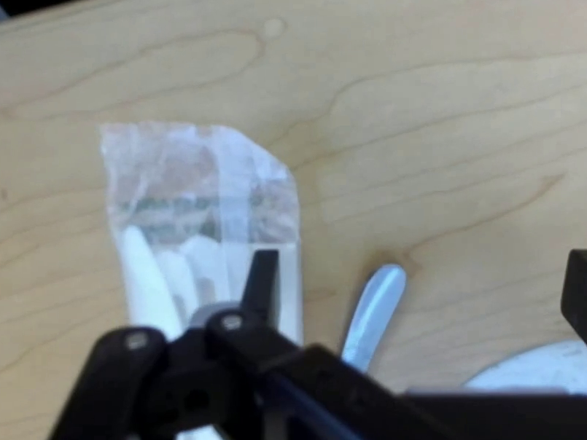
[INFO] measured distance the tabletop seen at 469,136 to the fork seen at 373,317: 6.8 cm
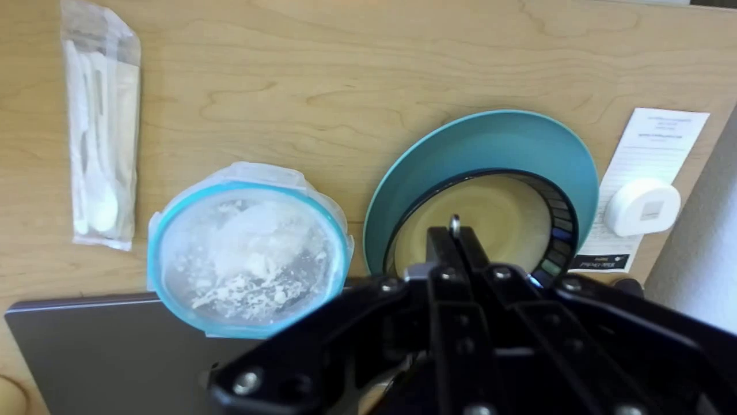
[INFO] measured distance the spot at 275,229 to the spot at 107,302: 21.7 cm
